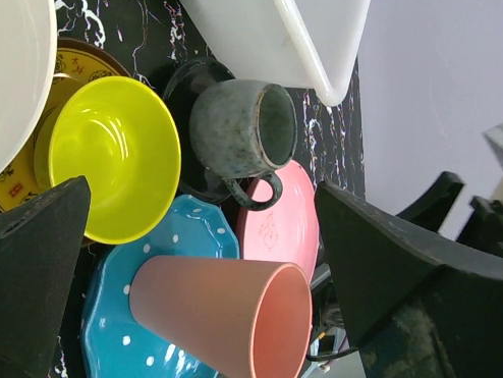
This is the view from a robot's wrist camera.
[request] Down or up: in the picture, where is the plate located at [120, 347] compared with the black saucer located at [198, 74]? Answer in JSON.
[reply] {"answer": "down"}
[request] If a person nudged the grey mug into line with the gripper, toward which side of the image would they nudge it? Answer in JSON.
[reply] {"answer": "left"}
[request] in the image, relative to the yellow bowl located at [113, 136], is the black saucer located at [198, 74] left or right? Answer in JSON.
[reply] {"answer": "right"}
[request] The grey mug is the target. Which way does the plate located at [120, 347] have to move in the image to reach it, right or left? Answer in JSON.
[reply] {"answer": "right"}
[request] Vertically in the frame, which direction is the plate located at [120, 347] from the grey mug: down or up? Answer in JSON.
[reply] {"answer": "down"}
